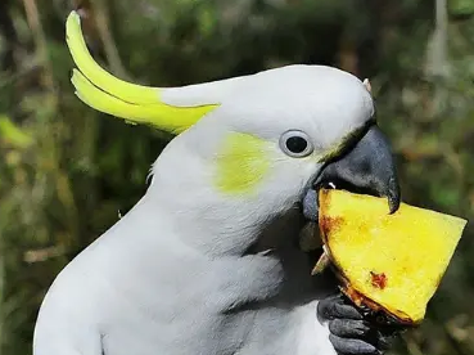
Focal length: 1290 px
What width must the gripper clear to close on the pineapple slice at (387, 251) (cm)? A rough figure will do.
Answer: 6 centimetres.
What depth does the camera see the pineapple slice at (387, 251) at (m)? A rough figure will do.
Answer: 0.59 metres.
